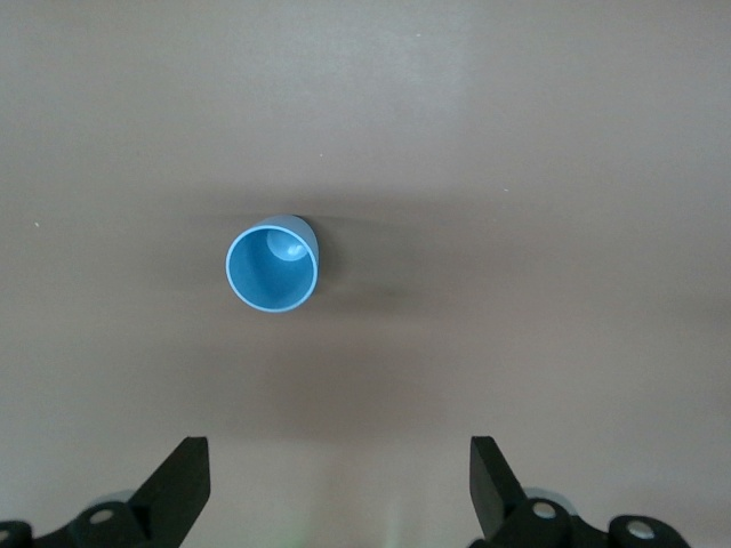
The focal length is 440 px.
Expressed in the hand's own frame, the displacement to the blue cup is 9.4 centimeters to the left, 5.5 centimeters up and 31.6 centimeters forward.
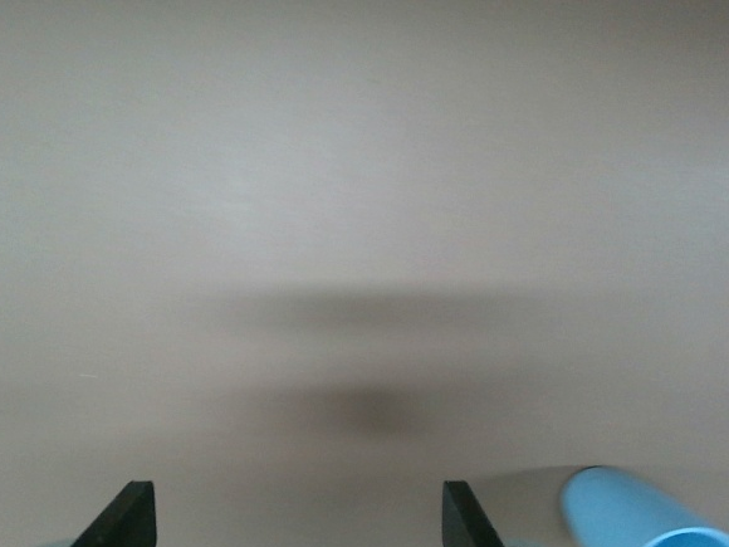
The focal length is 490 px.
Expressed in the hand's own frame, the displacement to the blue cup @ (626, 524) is 19.6 centimeters to the right, 8.6 centimeters down and 13.2 centimeters forward.
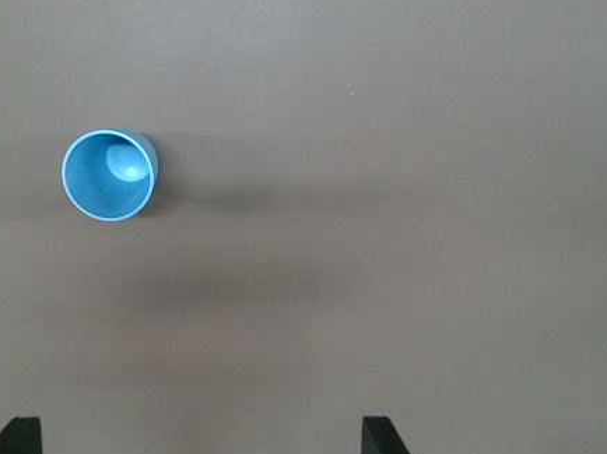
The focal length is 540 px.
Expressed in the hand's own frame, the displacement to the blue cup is 12.1 centimeters to the left, 8.5 centimeters up and 40.3 centimeters forward.
